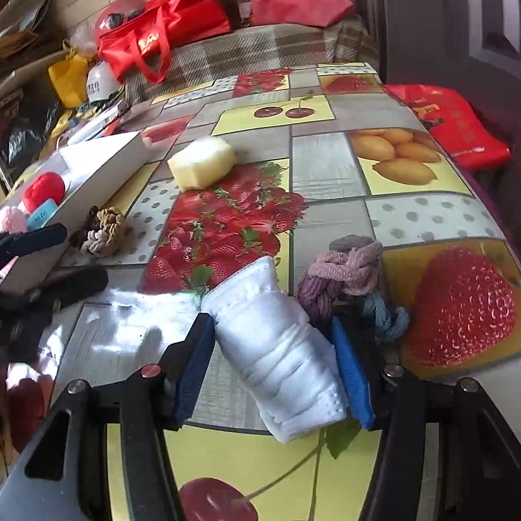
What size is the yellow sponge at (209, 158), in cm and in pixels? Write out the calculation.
Real span ≈ 6.2 cm
Opposite edges: (175, 182), (230, 144)
Apparent span = √((230 − 175)² + (182 − 144)²) = 67 px
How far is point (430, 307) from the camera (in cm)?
12.4
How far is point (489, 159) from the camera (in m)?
0.365
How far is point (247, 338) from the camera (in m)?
0.094
